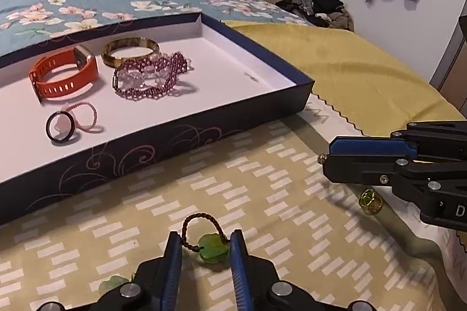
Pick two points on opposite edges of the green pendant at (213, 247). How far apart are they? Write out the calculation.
Real size ≈ 1.5 cm
Edges: (212, 233), (216, 264)
Size in pixels = √((216 − 212)² + (264 − 233)²) = 31 px
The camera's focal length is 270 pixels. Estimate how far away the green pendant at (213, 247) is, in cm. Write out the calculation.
Distance from the camera = focal length × real size ÷ size in pixels = 270 × 1.5 ÷ 31 = 13.1 cm
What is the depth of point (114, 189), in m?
0.151
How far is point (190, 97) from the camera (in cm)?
21.6
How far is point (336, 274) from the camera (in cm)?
12.9
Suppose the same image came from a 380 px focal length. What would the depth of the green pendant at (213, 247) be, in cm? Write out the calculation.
Distance from the camera = focal length × real size ÷ size in pixels = 380 × 1.5 ÷ 31 = 18.4 cm
